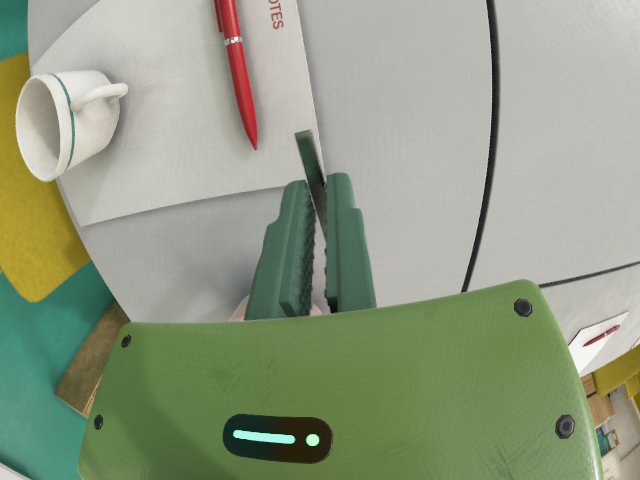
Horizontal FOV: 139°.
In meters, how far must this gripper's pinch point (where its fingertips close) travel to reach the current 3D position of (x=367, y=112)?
0.063

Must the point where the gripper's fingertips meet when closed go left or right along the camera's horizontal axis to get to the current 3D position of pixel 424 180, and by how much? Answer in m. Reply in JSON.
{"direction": "right", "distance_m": 0.078}

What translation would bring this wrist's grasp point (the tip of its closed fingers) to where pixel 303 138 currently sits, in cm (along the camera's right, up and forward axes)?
(-0.8, 1.0, -3.6)

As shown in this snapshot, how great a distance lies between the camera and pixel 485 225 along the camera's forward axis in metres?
0.199

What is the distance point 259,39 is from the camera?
133mm

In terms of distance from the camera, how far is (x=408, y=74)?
0.143m

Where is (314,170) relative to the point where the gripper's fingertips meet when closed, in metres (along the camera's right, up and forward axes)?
(-0.003, -0.002, -0.026)

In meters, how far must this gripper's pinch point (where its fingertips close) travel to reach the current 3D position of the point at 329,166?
0.046

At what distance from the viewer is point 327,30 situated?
0.131 meters

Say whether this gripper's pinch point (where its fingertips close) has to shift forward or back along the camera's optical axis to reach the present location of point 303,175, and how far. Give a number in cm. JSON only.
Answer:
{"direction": "forward", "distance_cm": 4.2}

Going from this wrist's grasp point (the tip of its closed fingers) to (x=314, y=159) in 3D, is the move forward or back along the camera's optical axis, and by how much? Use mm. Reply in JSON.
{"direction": "back", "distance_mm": 29}

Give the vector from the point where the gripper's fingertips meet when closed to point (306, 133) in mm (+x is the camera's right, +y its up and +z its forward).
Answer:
(-7, 12, -37)

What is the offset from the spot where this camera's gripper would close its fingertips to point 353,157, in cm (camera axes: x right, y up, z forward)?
(2.3, 2.5, 3.6)

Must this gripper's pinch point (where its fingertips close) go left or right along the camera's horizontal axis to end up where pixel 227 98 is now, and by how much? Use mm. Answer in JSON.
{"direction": "left", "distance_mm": 64}

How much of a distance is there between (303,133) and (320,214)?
43mm

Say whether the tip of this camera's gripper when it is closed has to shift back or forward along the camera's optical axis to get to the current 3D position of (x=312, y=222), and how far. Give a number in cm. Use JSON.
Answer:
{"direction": "back", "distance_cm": 2.2}

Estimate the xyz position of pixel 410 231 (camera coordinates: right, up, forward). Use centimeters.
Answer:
(7.5, 0.7, 20.8)

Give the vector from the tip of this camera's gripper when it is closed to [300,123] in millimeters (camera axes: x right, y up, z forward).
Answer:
(-14, 44, 22)
